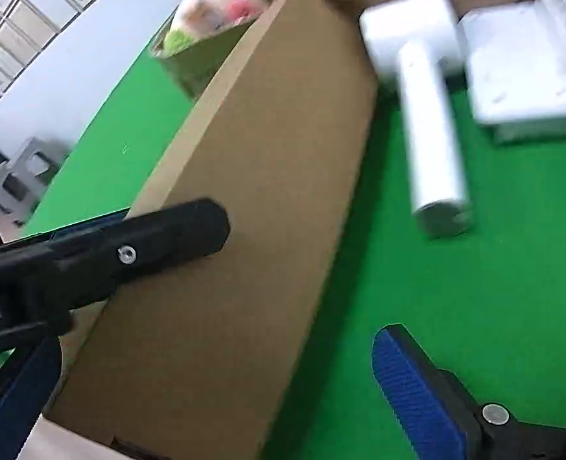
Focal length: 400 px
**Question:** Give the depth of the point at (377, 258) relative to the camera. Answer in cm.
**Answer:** 20.6cm

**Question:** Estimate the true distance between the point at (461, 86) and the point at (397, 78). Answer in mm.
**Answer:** 44mm

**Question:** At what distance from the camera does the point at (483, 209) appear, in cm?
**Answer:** 18.8cm

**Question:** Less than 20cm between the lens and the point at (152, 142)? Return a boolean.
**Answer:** false

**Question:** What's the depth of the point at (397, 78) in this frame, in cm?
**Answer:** 24.1cm

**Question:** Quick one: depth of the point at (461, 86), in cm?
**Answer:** 23.4cm

